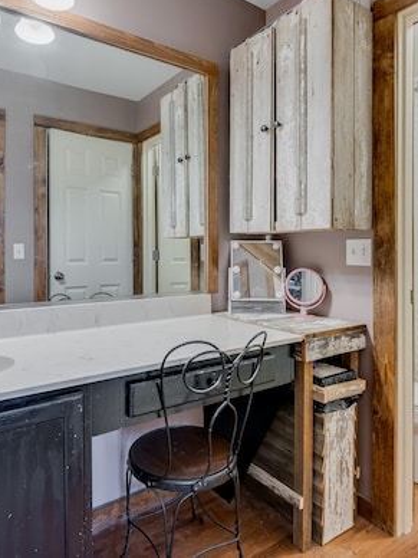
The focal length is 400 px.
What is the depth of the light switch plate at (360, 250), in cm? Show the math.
Edges: (358, 238), (358, 267)
Real size ≈ 12.5 cm
Size in the image = 267 − 238 = 29 px
Distance = focal length × real size ÷ size in the image = 400 × 12.5 ÷ 29 = 172.4 cm
